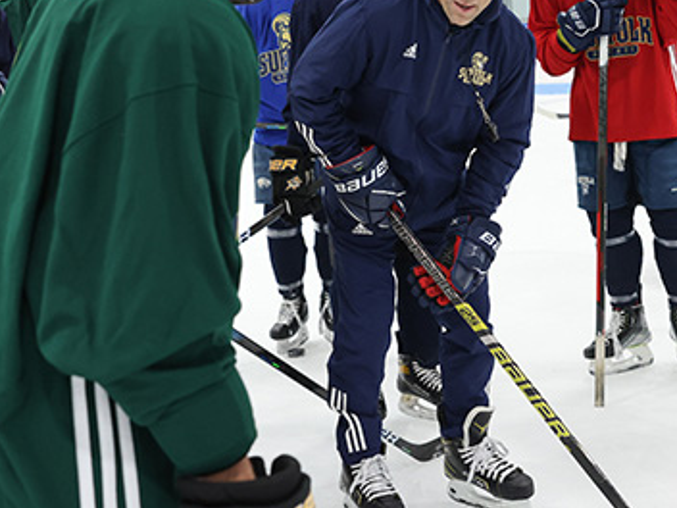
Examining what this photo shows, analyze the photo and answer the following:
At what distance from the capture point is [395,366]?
368 centimetres

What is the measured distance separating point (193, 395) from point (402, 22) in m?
1.67

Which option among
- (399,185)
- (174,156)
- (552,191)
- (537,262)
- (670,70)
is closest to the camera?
(174,156)

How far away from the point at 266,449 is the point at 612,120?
1.33 meters

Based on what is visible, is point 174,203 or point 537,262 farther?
point 537,262

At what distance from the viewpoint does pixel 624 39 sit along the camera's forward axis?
3264 mm

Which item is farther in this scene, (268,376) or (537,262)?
(537,262)

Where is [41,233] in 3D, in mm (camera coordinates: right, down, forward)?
(-241, -17, 951)

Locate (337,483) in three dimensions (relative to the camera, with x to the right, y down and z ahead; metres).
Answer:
(0.00, 0.55, 2.83)

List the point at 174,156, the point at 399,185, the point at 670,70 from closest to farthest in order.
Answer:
1. the point at 174,156
2. the point at 399,185
3. the point at 670,70

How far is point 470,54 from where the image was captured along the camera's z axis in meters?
2.51

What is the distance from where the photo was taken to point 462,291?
2.51 m

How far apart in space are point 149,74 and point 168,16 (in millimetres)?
49

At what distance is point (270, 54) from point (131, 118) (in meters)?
3.08

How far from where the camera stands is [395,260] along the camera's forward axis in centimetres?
265

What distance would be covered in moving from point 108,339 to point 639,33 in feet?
8.69

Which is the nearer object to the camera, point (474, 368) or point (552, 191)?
point (474, 368)

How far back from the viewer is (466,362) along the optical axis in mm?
2629

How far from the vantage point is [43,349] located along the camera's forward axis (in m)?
0.93

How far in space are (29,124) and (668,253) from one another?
106 inches

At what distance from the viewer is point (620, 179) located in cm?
338

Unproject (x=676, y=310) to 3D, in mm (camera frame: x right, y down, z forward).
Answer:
(979, 163, 3365)

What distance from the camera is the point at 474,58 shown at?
2511mm
